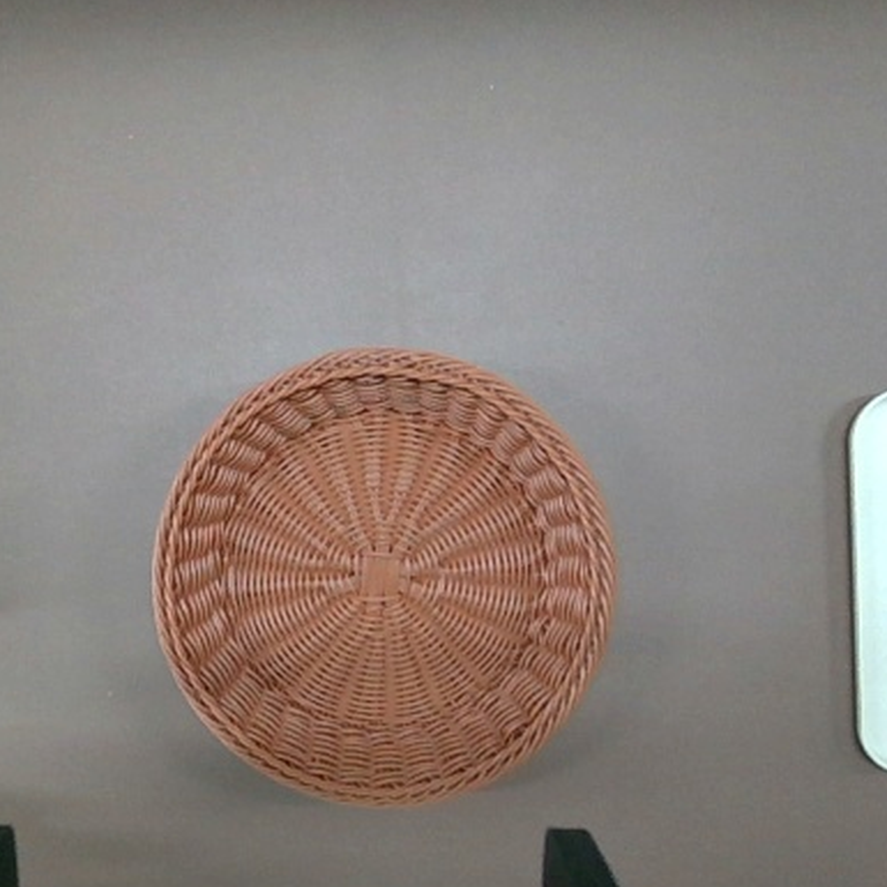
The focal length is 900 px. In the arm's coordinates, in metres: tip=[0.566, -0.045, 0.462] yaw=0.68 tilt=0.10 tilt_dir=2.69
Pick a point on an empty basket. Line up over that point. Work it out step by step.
Empty basket: pixel (383, 572)
Where the gripper would land: (360, 581)
Gap right in the image ≈ 0.016 m
Gap up in the image ≈ 0.007 m
Image right, in the arm's axes = (cos(yaw), sin(yaw)) = (cos(0.68), sin(0.68)) = (0.778, 0.629)
Image up, in the arm's axes = (-sin(yaw), cos(yaw)) = (-0.629, 0.778)
Move = gap right * image right + gap up * image up = 0.016 * (0.778, 0.629) + 0.007 * (-0.629, 0.778) = (0.008, 0.016) m
Target = tip + move = (0.566, -0.045) + (0.008, 0.016) = (0.574, -0.029) m
Distance to move = sqrt(0.008^2 + 0.016^2) = 0.018 m
Lined up before moving (within 0.02 m)? 0.018 < 0.02, so yes
